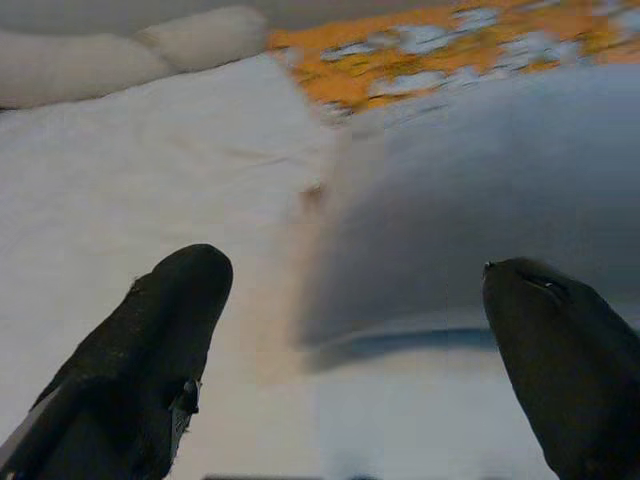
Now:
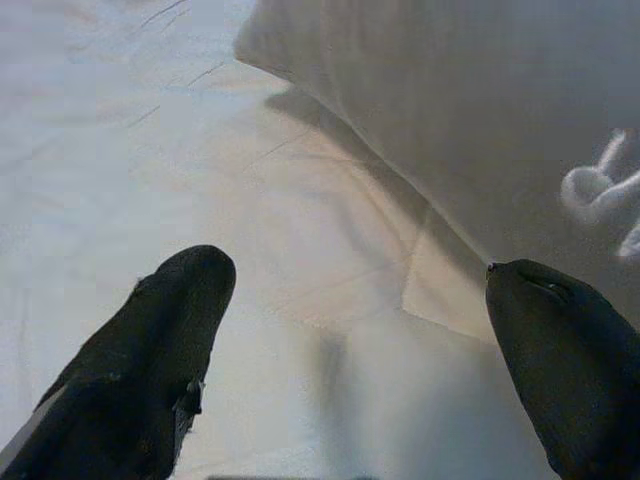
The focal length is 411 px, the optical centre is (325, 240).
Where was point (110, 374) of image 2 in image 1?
on the gripper
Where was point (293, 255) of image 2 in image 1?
[266, 410]
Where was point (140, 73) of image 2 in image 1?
[212, 215]
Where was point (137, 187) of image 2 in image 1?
hidden
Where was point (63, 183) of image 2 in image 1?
[120, 286]
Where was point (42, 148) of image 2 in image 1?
[118, 252]
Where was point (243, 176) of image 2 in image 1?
[253, 327]
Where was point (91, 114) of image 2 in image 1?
[164, 236]
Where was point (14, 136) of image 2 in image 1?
[103, 236]
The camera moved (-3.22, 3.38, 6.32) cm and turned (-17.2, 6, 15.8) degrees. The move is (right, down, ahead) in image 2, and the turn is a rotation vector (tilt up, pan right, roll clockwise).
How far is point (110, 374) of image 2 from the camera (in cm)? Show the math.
Match in image 1: it moves with the camera, so can't triangulate
Estimated depth: about 5.8 cm
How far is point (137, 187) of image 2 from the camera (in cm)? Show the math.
Match in image 1: hidden, so can't triangulate
Estimated depth: about 31.2 cm
